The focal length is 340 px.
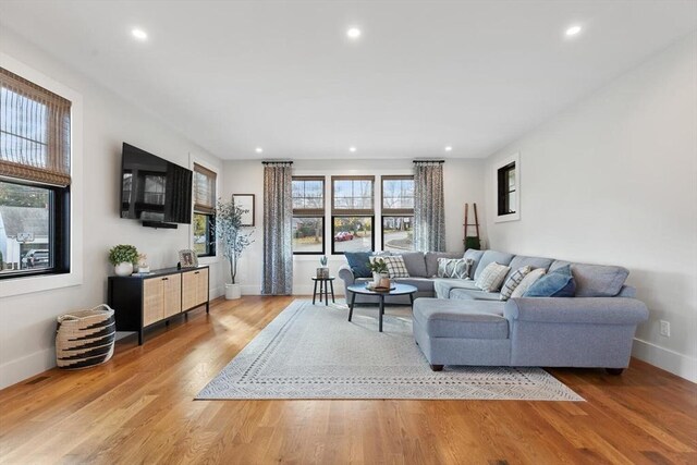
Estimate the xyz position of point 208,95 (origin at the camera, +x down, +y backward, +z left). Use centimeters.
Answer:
(-148, -369, 151)

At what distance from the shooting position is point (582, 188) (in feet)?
12.7

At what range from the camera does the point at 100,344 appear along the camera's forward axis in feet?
9.89

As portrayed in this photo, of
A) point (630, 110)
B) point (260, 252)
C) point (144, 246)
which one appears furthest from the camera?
point (260, 252)

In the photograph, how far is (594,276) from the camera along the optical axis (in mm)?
3062

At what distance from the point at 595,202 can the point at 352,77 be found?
2.87 meters

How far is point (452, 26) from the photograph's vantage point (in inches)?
98.9

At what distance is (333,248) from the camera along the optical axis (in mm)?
6746

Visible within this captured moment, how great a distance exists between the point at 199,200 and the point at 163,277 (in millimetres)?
2185

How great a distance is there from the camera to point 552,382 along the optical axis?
264cm

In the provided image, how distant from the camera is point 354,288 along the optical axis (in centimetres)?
454

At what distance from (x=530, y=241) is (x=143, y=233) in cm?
520

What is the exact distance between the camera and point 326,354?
3258 millimetres

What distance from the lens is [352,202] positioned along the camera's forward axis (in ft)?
22.2

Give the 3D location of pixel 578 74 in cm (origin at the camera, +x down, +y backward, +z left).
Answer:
(-150, -325, -219)

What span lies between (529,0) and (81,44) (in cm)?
337

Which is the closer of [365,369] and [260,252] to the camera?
[365,369]

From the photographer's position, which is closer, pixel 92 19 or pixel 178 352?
pixel 92 19

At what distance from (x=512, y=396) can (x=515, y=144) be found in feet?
13.9

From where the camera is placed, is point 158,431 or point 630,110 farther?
point 630,110

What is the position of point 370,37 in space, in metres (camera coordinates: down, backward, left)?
(-1.51, -2.64, -0.17)

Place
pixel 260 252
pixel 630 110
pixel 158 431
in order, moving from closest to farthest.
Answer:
pixel 158 431
pixel 630 110
pixel 260 252

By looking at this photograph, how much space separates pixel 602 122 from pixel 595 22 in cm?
143
